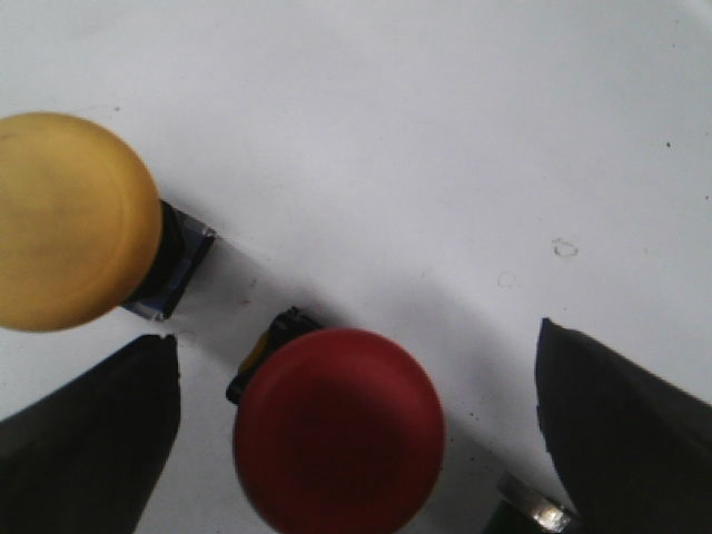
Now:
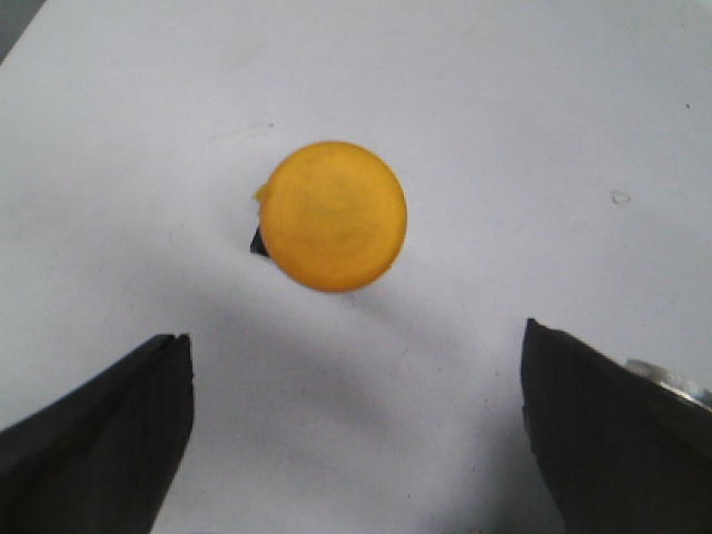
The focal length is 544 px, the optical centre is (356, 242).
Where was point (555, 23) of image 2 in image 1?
[504, 25]
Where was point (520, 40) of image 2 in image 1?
[455, 41]
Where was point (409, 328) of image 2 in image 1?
hidden
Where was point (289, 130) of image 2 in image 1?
[140, 118]
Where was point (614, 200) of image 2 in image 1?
[556, 251]
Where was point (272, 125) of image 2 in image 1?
[118, 109]
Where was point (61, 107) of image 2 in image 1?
out of view
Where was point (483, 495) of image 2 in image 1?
out of view
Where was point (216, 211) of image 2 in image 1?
hidden
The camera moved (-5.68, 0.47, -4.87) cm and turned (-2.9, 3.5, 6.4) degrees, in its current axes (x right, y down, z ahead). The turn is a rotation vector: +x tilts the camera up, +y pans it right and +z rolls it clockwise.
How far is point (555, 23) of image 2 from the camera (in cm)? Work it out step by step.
Same point in image 1: (504, 25)
Lens distortion: small
Without the rotation = (504, 25) rotated by (2.9, -3.5, -6.4) degrees = (445, -18)
Disparity in x = 445 - 555 = -110 px
Pixels from centre = 445 - 356 = 89 px
Depth = (focal length * move right - pixels from centre * move ahead) / disparity = (544 * (-5.68) - 89 * (-4.87)) / (-110) = (-3089.92 - (-433.43)) / (-110) = -2656.49 / (-110) = 24.1 cm
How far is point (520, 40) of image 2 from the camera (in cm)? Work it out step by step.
Same point in image 1: (455, 41)
Lens distortion: small
Without the rotation = (455, 41) rotated by (2.9, -3.5, -6.4) degrees = (398, 3)
Disparity in x = 398 - 520 = -122 px
Pixels from centre = 398 - 356 = 42 px
Depth = (focal length * move right - pixels from centre * move ahead) / disparity = (544 * (-5.68) - 42 * (-4.87)) / (-122) = (-3089.92 - (-204.54)) / (-122) = -2885.38 / (-122) = 23.7 cm
